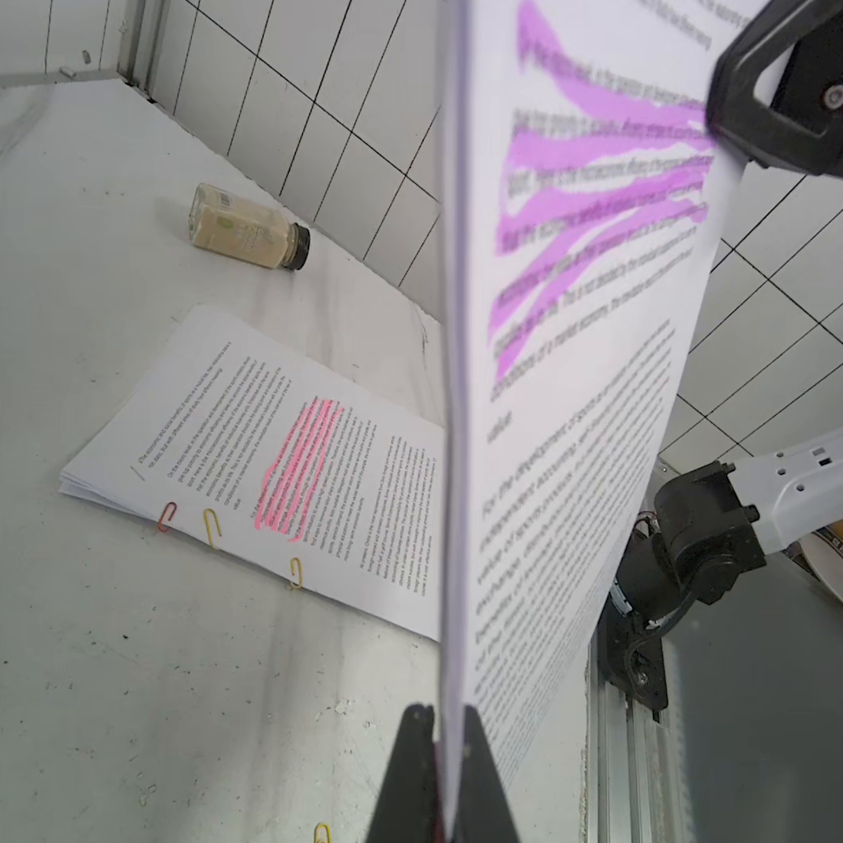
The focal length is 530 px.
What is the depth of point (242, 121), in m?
0.658
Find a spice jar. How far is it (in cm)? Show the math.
Position in the image: (250, 226)
Opposite edges: (240, 259), (257, 204)
Span in the image = √((257 - 240)² + (259 - 204)²) = 58 px
Actual span ≈ 5.3 cm
Distance from the camera = focal length · actual span / span in the image = 530 · 5.3 / 58 = 48.4 cm
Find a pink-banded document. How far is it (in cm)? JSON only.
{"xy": [305, 479], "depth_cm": 40.3}
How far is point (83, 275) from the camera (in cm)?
40.8
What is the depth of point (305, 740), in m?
0.293
